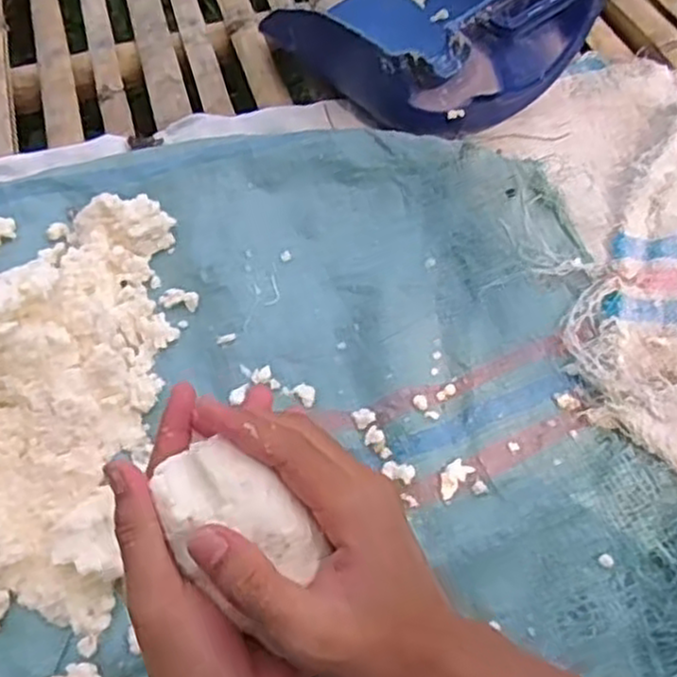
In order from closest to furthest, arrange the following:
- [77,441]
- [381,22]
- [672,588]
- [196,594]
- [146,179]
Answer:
[196,594]
[672,588]
[77,441]
[146,179]
[381,22]

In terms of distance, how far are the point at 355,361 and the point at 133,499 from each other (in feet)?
1.209

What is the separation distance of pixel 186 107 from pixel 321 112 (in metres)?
0.169

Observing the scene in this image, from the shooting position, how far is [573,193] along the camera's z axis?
0.747 meters

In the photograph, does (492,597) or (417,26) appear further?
(417,26)

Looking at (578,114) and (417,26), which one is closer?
(578,114)

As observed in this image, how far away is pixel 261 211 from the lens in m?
0.760

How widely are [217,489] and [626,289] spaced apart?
475 millimetres

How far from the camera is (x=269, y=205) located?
761 mm

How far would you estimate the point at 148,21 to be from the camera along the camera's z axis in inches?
39.08

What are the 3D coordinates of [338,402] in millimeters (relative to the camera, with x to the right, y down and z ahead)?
(-1, 56, 672)

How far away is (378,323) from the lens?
70.3 centimetres

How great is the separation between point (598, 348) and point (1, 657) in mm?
531

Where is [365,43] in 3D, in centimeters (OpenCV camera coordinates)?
(2.7, -29.2, 73.7)

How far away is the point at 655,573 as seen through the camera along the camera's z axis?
0.560 m

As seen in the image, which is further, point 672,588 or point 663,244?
point 663,244

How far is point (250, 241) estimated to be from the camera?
0.744 m

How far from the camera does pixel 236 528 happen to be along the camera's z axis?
0.329 meters

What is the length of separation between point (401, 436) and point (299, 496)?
1.067 ft

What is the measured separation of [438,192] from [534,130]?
0.149 metres

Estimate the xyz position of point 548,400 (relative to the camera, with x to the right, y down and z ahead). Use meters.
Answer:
(0.176, 0.051, 0.645)

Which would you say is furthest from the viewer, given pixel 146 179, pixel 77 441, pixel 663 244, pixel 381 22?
pixel 381 22

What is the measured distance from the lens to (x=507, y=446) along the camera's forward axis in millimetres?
632
